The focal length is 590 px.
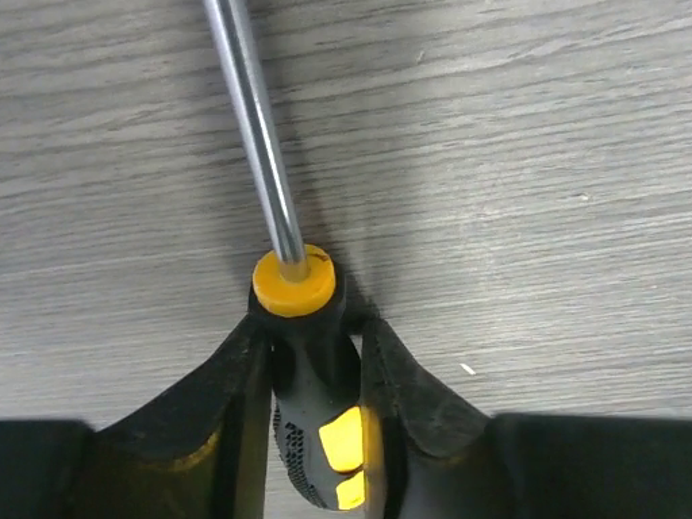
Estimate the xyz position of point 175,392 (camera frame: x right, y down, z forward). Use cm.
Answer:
(-2.7, 2.1, 9.0)

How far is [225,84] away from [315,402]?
0.08 metres

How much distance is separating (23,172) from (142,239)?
27 mm

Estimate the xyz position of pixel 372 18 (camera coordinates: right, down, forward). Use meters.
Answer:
(0.004, -0.036, 0.088)

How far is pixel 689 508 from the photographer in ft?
0.10

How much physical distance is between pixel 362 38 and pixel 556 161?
0.04 metres

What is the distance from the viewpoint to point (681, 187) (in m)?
0.12

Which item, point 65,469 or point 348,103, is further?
point 348,103

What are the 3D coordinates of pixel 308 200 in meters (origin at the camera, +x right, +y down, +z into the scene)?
(-0.008, -0.012, 0.117)

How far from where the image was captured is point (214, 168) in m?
0.11

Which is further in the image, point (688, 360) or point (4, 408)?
point (4, 408)

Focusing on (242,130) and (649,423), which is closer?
(649,423)

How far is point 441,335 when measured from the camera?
157 mm

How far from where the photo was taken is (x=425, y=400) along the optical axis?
0.288 feet

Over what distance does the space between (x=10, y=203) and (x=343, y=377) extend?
82 mm

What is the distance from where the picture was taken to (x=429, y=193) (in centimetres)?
11.6

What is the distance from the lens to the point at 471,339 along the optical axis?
6.24 inches

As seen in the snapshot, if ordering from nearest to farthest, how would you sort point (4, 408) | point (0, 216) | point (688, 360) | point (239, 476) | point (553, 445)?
point (553, 445), point (239, 476), point (0, 216), point (688, 360), point (4, 408)

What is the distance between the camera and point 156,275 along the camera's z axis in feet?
0.44

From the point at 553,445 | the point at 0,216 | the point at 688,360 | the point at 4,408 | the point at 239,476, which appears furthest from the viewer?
the point at 4,408

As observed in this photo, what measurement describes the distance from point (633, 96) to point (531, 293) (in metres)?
0.06

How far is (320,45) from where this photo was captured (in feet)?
0.30

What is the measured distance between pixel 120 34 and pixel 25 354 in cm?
11.1
